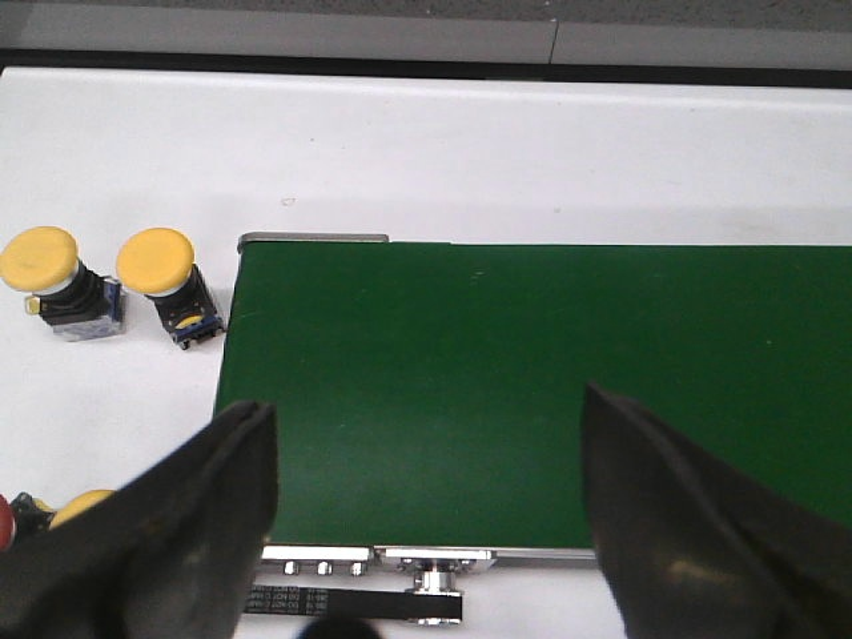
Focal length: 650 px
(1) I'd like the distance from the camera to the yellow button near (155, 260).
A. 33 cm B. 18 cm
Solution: A
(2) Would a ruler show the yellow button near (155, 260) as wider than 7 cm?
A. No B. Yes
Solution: A
